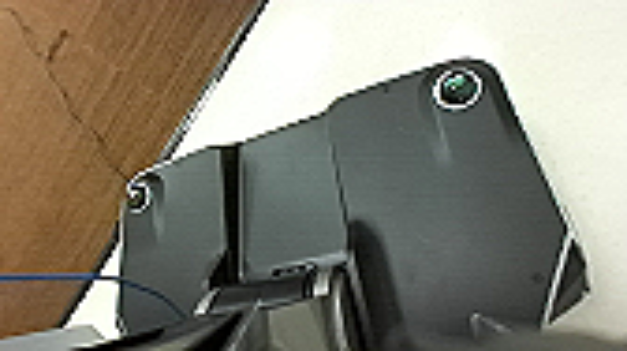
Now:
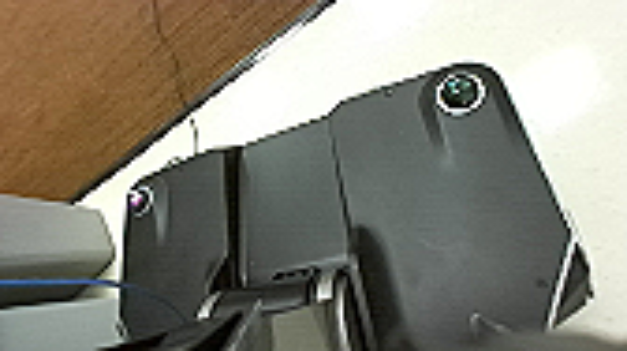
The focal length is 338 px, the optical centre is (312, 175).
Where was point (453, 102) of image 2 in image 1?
moved
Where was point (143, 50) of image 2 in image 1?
[85, 154]
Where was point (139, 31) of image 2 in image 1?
[76, 139]
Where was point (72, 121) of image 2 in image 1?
[35, 249]
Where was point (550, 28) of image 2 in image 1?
out of view
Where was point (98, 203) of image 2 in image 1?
[86, 318]
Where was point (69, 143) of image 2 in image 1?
[38, 273]
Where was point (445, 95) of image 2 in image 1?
moved
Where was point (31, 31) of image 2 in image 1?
out of view
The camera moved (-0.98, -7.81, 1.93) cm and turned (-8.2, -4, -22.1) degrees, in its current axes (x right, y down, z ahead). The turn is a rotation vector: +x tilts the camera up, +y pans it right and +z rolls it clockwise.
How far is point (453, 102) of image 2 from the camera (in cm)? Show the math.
Match in image 1: it moved, so can't triangulate
Depth by eye ≈ 45.0 cm
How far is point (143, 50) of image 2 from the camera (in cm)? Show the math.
Match in image 1: (85, 154)
Lens distortion: small
Corrected for the turn = (85, 154) rotated by (8.2, 4, 22.1) degrees = (143, 28)
Disparity in y = 28 - 50 = -22 px
Pixels from centre = 28 - 175 = -147 px
Depth = (focal length · move down - pixels from centre · move ahead) / disparity = (338 · (-7.81) - (-147) · 1.93) / (-22) = (-2639.78 - (-283.71)) / (-22) = -2356.07 / (-22) = 107.1 cm
